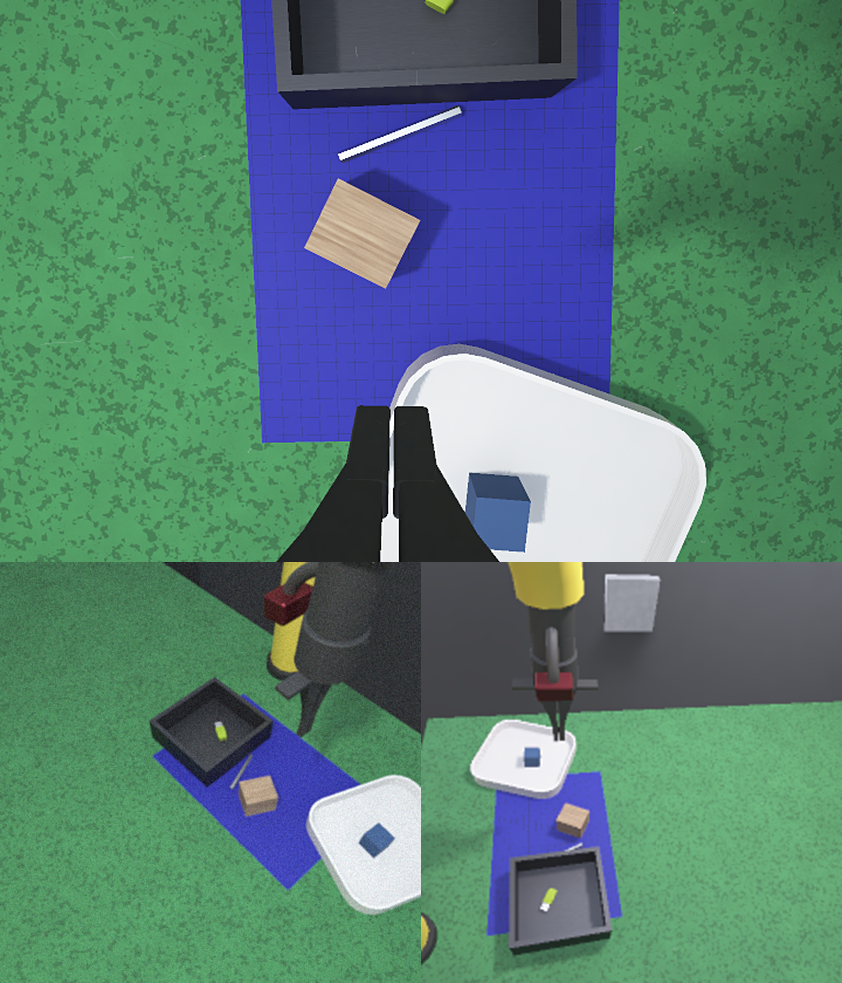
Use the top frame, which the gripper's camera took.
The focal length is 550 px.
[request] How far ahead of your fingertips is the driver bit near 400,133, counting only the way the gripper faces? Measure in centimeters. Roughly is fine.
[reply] Approximately 20cm.
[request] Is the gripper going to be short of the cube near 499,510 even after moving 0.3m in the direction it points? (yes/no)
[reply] No.
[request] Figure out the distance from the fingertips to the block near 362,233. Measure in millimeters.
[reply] The fingertips are 170mm from the block near 362,233.
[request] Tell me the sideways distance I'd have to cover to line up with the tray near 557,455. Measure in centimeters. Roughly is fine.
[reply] 10cm right, more or less.
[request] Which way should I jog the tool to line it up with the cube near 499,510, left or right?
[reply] Right, as far as I can tell.
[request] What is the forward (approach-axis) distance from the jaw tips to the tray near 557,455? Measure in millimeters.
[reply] 198mm in the pointing direction.
